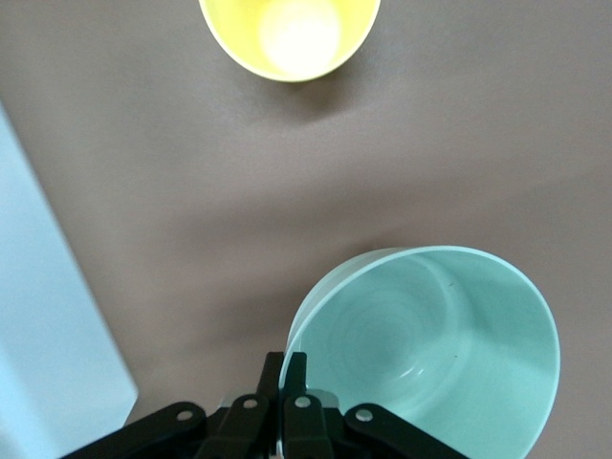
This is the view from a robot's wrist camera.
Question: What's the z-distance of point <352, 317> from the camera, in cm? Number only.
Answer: 19.8

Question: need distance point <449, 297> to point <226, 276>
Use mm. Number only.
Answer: 153

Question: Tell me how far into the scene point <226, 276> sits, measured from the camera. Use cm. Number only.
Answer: 26.7

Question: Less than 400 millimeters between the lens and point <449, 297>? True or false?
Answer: true

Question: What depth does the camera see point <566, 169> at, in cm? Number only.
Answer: 24.4

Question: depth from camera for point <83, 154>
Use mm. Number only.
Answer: 246

